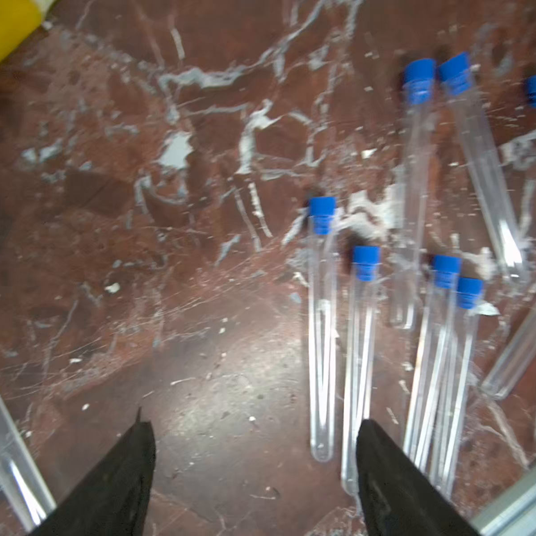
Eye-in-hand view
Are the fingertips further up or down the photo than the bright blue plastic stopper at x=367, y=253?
In the photo, the fingertips appear further down.
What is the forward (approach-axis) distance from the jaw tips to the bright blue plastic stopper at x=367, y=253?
10.5 centimetres from the fingertips.
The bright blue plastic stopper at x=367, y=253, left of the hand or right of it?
It's right for the bright blue plastic stopper at x=367, y=253.
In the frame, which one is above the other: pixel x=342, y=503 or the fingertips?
In the frame, the fingertips are above pixel x=342, y=503.
